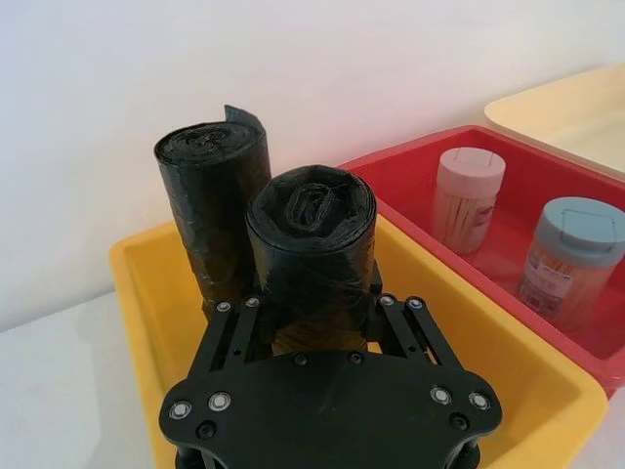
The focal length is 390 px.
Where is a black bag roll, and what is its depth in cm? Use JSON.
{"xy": [213, 165], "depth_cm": 15.0}
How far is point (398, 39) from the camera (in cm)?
35.6
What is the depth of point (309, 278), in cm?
12.6
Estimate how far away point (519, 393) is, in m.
0.20
